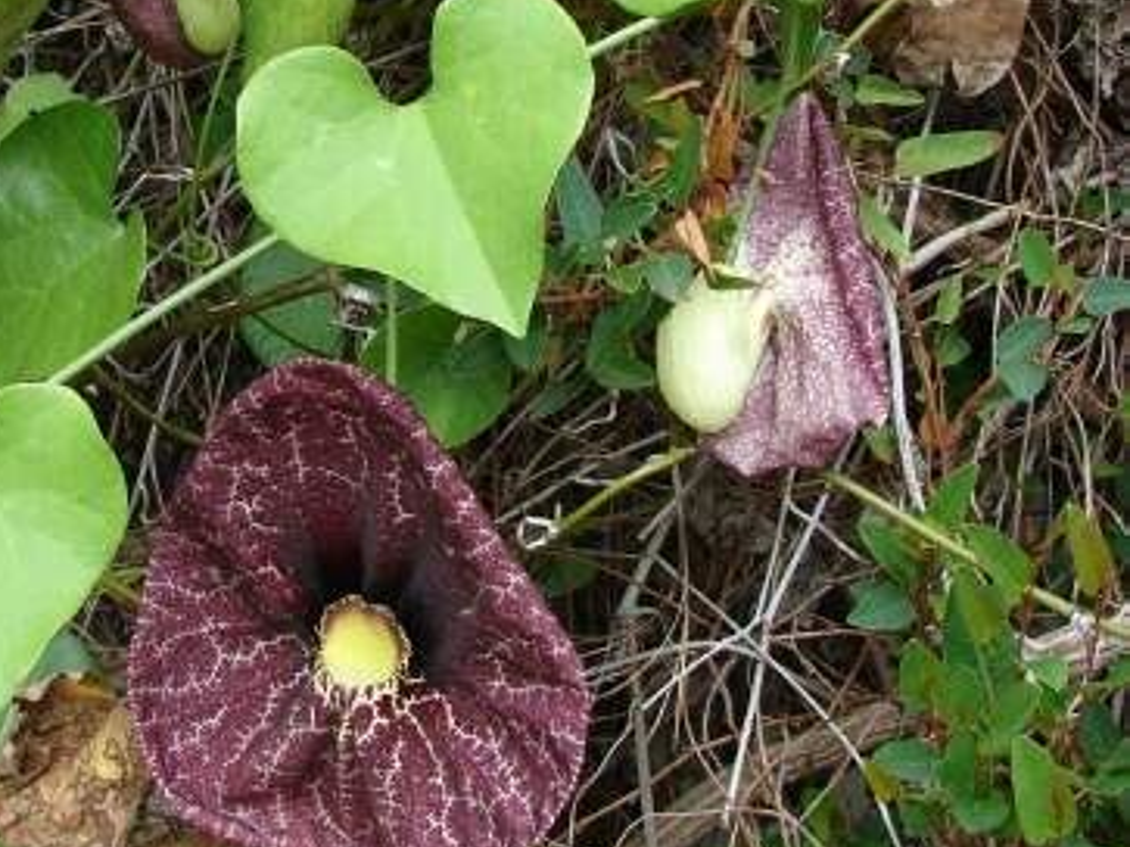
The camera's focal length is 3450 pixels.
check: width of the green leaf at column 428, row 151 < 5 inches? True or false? true
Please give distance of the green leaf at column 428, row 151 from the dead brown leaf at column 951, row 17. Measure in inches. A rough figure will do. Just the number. 6
